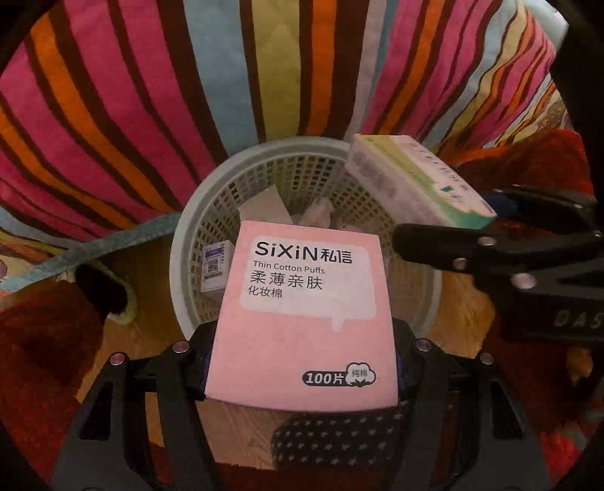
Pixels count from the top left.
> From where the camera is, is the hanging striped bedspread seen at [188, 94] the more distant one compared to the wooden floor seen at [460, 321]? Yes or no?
No
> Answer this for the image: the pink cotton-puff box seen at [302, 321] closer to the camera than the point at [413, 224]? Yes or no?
Yes
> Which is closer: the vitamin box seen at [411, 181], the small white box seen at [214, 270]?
The vitamin box
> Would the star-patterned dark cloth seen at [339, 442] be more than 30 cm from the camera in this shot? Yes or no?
No
